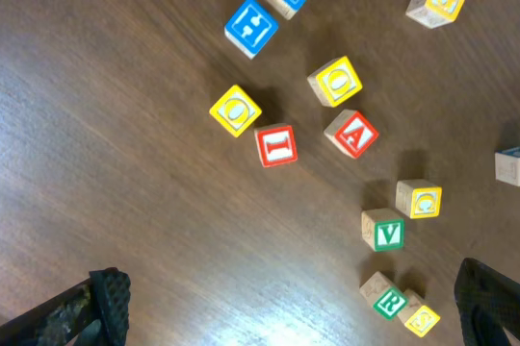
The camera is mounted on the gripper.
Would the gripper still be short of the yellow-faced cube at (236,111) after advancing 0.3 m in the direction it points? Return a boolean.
false
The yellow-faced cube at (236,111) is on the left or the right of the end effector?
That's left.
